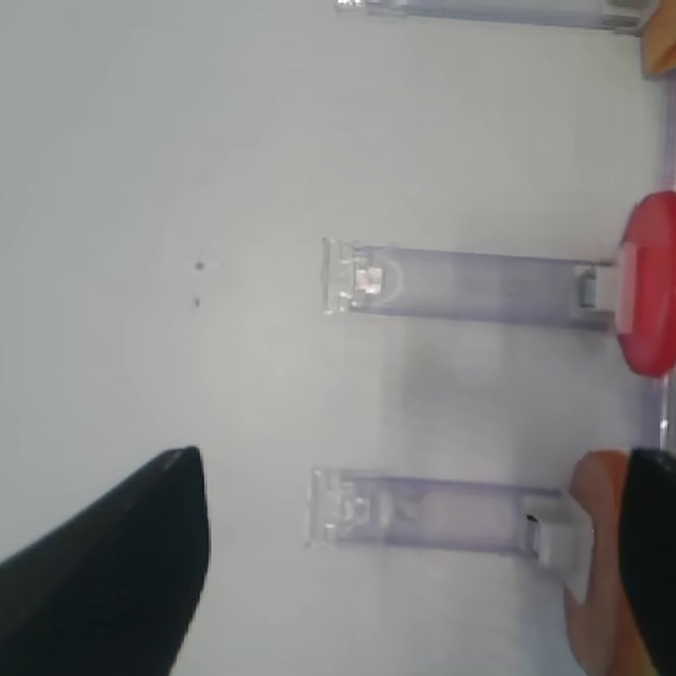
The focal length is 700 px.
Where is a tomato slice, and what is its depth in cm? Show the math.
Pixel: (662, 281)
Opposite edges: (654, 377), (660, 190)
Apparent size = sqrt((660 - 654)^2 + (377 - 190)^2) = 187 px
Physical size ≈ 8.0 cm
Depth = focal length * physical size / apparent size = 700 * 8.0 / 187 = 29.9 cm
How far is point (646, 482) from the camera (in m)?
0.106
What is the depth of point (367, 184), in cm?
36.1
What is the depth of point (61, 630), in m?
0.073
